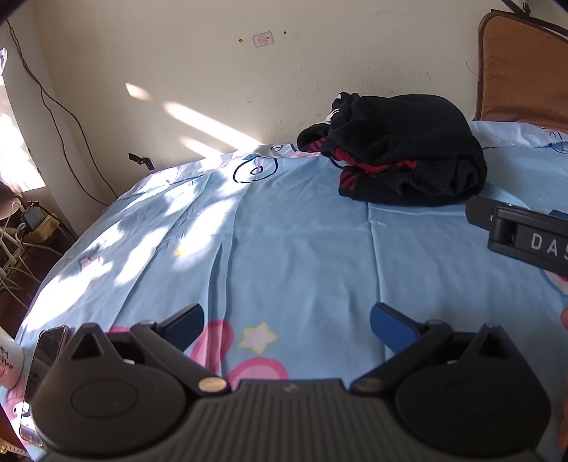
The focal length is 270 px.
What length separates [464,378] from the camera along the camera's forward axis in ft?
0.174

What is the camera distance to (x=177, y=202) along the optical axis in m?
0.391

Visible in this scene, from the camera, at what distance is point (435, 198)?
0.758ft

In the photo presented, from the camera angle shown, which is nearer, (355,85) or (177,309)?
(177,309)

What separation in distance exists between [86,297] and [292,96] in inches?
17.69

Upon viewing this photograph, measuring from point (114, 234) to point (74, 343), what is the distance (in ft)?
1.220

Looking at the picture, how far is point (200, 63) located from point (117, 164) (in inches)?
13.68

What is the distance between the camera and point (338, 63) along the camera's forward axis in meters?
0.355

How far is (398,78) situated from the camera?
352 mm

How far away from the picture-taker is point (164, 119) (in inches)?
18.24

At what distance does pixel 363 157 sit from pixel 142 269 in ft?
0.921

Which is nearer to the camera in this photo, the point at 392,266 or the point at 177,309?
the point at 392,266

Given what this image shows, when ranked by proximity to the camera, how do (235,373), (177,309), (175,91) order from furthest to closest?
(175,91), (177,309), (235,373)

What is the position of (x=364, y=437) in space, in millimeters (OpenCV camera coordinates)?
(15, 39, 41)

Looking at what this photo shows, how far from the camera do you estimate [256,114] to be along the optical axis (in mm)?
442

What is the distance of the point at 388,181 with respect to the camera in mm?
249

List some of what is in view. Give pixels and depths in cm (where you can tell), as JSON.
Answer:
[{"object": "power strip", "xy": [44, 232]}, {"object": "light blue bed sheet", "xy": [301, 248], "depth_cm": 24.2}, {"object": "phone", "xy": [49, 348]}, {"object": "white mug", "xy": [9, 362]}]

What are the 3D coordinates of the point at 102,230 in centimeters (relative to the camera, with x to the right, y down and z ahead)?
(-34.8, -2.5, 40.0)
